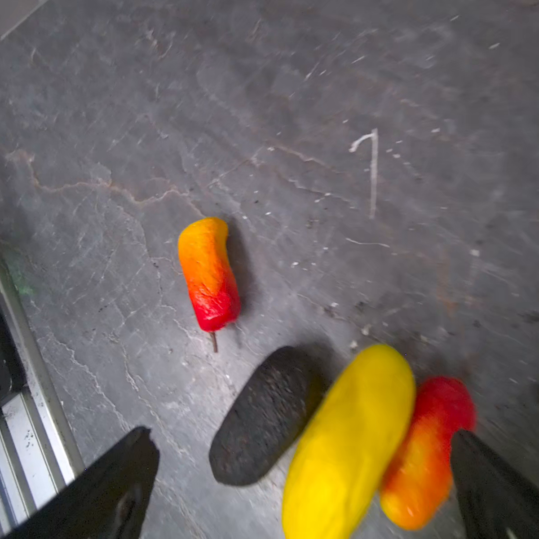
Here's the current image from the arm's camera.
Along the gripper's pointing direction, the red-orange-yellow mango-like fruit at [211, 285] lies ahead of the fingertips by 4.8 inches.
Depth-wise, along the approach, the long yellow fruit at [355, 431] lies in front of the fingers by 1.9 inches.
The side offset from the fingertips to the red-orange-yellow mango-like fruit at [211, 285] works out to 2.5 inches left.
The lateral offset of the long yellow fruit at [355, 431] from the gripper fingertips is 1.1 inches right.
